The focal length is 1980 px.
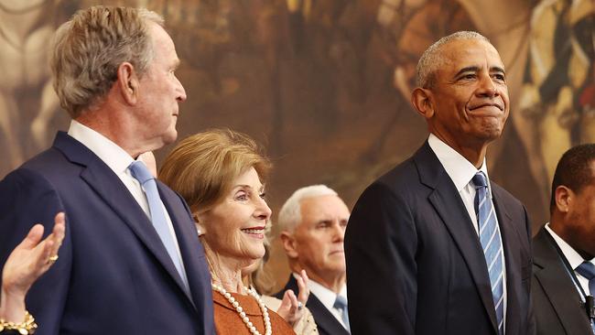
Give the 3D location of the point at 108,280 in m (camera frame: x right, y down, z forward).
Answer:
(-0.55, 0.33, 5.76)

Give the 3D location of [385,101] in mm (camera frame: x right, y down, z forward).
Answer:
(927, -697, 20760)

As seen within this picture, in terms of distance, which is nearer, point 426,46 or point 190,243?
point 190,243

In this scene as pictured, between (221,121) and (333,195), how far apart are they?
551 centimetres

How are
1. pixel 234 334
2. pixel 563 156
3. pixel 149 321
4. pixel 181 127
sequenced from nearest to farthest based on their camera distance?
pixel 149 321
pixel 234 334
pixel 563 156
pixel 181 127

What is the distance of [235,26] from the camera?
19496 mm

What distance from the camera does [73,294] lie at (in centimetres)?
573

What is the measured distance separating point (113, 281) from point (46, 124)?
1207cm

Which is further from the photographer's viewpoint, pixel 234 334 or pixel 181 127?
pixel 181 127

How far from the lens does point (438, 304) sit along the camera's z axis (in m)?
7.42

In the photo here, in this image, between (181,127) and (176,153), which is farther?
(181,127)

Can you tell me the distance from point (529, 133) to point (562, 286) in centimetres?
1166

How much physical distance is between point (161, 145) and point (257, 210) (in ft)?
5.77

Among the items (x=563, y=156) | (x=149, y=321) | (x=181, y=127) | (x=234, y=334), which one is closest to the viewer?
(x=149, y=321)

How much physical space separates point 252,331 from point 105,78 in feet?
5.78

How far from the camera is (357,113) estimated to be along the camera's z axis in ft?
67.4

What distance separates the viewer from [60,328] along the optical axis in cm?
567

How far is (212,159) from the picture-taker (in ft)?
26.9

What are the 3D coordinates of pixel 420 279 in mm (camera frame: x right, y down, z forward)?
(466, 424, 7483)

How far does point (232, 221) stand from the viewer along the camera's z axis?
8.13 metres

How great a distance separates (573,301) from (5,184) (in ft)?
15.5

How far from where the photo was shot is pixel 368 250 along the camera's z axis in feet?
24.7

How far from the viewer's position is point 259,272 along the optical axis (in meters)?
12.2
